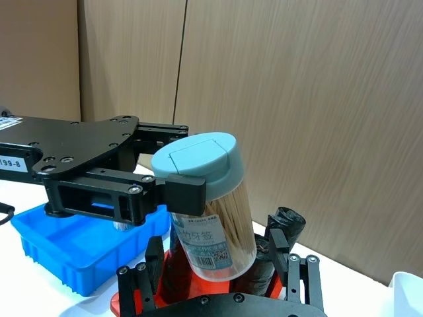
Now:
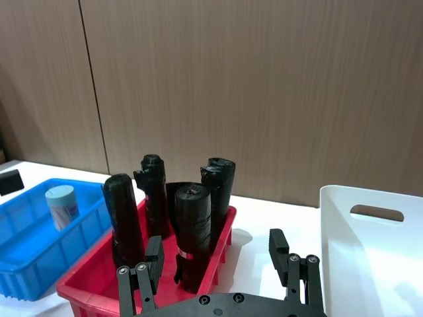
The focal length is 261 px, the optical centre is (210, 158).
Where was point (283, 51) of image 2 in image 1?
[386, 110]
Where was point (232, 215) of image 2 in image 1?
hidden
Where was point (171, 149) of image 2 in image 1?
hidden
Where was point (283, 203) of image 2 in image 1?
[338, 262]
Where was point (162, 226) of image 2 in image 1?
hidden
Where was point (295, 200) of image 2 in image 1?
[351, 264]
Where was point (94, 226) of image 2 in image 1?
[147, 236]
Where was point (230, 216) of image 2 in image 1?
hidden
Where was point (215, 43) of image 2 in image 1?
[310, 84]
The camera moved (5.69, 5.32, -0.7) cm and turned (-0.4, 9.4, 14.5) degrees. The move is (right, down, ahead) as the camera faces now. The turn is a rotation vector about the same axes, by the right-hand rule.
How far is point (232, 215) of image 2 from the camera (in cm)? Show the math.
Same point in image 1: hidden, so can't triangulate
Depth ≈ 44.5 cm
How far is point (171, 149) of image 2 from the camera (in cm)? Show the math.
Same point in image 1: hidden, so can't triangulate
Depth ≈ 65.7 cm
